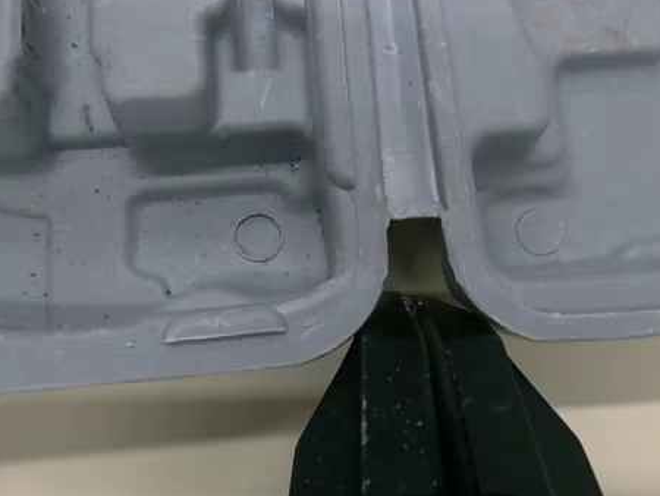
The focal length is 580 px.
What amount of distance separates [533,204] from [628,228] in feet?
0.059

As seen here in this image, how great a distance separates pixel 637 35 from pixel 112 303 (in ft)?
0.346

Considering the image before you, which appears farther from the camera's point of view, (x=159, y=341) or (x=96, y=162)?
(x=96, y=162)

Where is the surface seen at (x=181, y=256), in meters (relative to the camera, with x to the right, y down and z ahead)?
(-0.025, 0.001, 0.098)

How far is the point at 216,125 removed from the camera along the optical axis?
0.095 meters

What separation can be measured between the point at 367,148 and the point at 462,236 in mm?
19

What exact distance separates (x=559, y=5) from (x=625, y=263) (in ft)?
0.162

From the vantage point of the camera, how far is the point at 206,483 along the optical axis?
0.310 feet

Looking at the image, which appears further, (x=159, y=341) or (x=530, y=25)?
(x=530, y=25)

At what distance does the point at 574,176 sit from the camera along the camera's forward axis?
10.1cm

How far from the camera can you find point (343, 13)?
3.68 inches

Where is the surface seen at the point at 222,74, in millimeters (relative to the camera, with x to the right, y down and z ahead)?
(-17, -28, 96)

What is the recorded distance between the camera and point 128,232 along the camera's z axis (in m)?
0.100

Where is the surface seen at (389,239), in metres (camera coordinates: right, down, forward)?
(0.011, -0.001, 0.104)

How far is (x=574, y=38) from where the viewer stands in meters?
0.104

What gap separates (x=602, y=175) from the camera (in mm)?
102

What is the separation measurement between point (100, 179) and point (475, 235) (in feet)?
0.210

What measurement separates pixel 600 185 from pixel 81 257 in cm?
9.2

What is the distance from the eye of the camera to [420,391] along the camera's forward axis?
6.7cm

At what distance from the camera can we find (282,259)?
0.097 m
